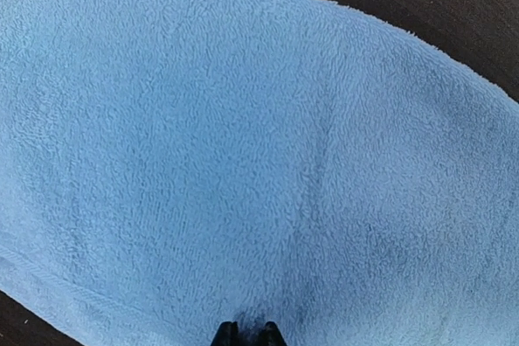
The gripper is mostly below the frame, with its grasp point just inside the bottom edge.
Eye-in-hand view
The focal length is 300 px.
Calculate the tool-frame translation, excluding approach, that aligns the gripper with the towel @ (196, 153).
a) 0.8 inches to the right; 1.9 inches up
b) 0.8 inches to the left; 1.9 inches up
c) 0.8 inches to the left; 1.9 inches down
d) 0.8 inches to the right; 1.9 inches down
b

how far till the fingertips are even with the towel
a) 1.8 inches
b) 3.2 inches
a

